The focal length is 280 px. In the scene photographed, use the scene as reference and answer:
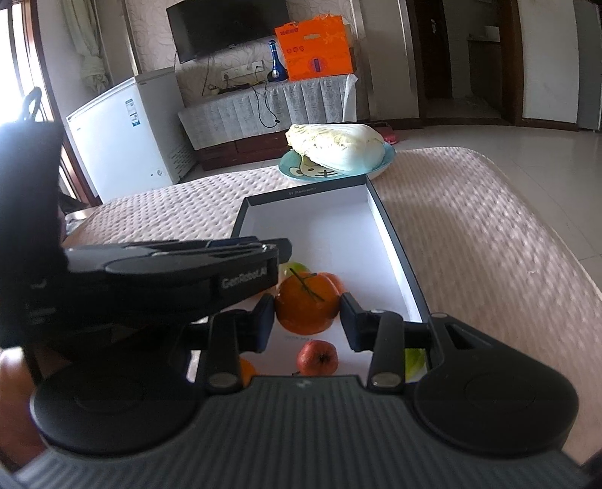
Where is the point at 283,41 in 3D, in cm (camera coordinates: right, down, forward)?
(-12.9, -113.0, 138.4)

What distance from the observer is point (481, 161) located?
43.3cm

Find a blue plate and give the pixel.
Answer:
(328, 176)

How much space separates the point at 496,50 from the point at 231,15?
7.990 feet

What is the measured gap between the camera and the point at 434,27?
7.534ft

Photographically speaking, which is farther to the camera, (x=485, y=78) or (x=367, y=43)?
(x=485, y=78)

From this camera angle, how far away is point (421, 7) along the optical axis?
2169mm

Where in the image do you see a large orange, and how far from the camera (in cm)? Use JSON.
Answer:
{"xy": [307, 305], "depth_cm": 12.7}

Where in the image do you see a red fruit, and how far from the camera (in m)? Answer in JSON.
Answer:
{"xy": [318, 357], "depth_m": 0.185}

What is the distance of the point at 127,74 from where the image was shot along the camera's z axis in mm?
1835

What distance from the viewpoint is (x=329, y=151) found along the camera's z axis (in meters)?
0.434

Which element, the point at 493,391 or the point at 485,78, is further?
the point at 485,78

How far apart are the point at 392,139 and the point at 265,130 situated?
2.833 ft

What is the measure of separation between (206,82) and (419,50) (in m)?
1.685

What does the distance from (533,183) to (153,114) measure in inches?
95.70

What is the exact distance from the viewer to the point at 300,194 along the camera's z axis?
15.10 inches

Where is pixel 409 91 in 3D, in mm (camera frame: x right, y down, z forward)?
(785, -1049, 1821)

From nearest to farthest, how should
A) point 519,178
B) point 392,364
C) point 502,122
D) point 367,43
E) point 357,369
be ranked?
point 392,364 < point 357,369 < point 519,178 < point 367,43 < point 502,122

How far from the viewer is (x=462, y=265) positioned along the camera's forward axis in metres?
0.260

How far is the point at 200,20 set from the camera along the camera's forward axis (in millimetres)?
1554
